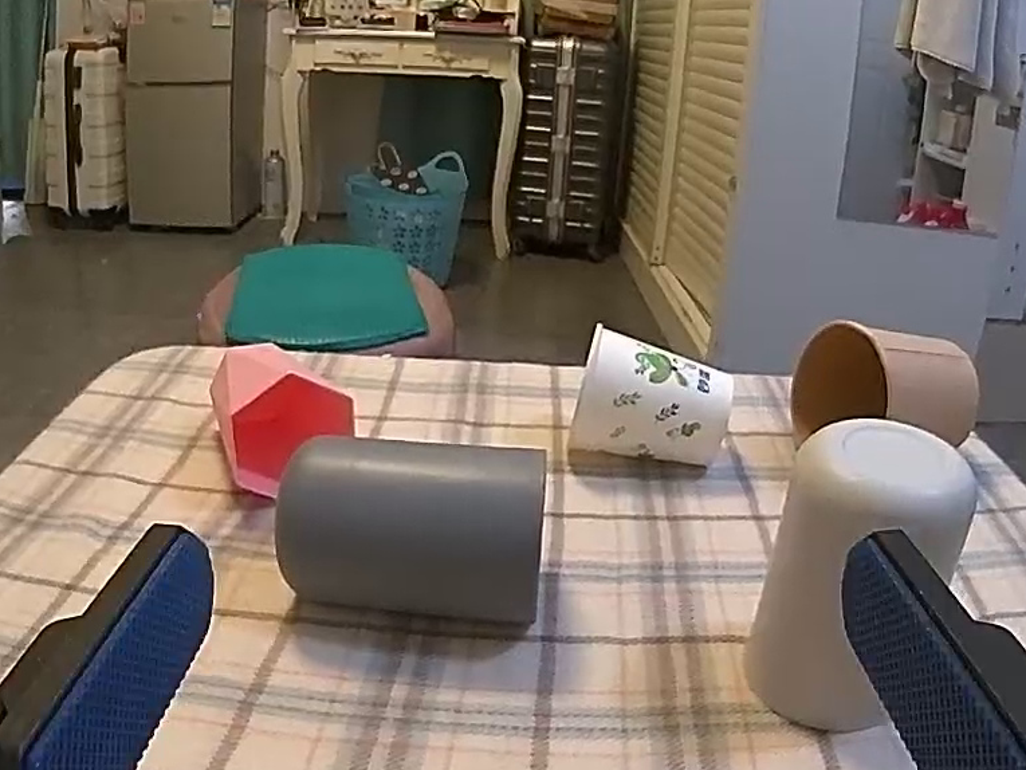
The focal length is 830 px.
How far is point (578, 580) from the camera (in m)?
0.347
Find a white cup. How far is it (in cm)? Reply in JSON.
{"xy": [648, 403], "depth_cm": 42.3}
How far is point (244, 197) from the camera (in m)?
2.790
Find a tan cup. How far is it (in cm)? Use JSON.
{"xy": [857, 372], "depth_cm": 46.8}
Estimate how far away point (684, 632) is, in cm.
31.6
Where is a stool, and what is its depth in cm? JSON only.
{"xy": [439, 329], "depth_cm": 76.6}
